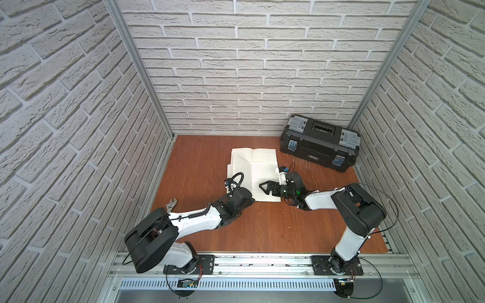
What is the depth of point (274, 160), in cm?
108.5
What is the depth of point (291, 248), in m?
0.804
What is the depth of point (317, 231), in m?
0.848
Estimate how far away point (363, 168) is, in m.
1.070
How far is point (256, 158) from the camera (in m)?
1.099
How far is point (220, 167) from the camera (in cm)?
107.0
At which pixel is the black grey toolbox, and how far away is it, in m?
(333, 147), 0.946 m
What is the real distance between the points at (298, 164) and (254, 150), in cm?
28.0
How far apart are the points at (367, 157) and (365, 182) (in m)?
0.151
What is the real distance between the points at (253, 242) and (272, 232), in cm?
9.9
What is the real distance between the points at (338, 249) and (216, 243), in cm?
49.5
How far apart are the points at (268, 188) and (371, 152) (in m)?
0.631
